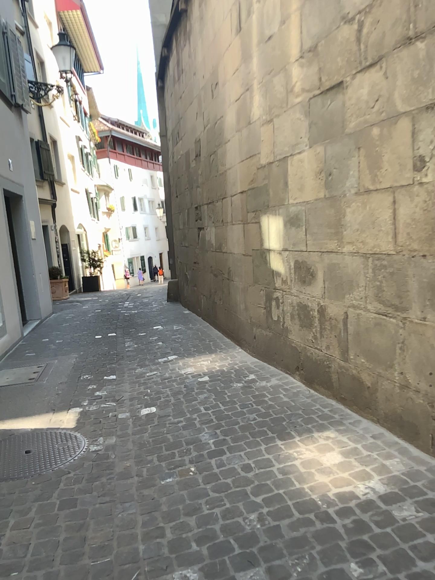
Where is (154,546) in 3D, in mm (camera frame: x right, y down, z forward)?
(-269, 1077, 2020)

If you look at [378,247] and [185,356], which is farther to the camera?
[185,356]

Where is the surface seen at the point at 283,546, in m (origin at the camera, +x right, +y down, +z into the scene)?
(0.26, 1.02, 1.91)

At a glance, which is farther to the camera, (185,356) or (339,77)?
(185,356)

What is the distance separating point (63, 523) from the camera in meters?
2.24

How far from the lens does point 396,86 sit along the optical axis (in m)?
2.43

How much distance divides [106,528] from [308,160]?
2528mm

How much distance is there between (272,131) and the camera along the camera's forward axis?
12.5 ft

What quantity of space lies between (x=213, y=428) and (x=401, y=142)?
2.00 m

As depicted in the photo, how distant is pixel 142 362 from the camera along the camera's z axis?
192 inches

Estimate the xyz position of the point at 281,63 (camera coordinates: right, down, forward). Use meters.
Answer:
(0.47, -1.67, 3.60)

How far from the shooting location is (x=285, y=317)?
12.8ft

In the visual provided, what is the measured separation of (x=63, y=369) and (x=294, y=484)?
3187 mm

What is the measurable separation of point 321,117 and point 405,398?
180 cm

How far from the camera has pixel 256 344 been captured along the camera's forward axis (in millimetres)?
4523

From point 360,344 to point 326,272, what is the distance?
56cm

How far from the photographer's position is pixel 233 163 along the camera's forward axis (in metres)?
4.73

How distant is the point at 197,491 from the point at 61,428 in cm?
139

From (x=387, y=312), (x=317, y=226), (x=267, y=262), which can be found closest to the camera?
(x=387, y=312)

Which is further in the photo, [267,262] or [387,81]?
[267,262]

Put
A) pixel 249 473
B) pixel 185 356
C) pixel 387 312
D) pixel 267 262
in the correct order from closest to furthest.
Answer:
pixel 249 473 → pixel 387 312 → pixel 267 262 → pixel 185 356

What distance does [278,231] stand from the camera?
3.85 m

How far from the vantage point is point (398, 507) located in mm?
2061
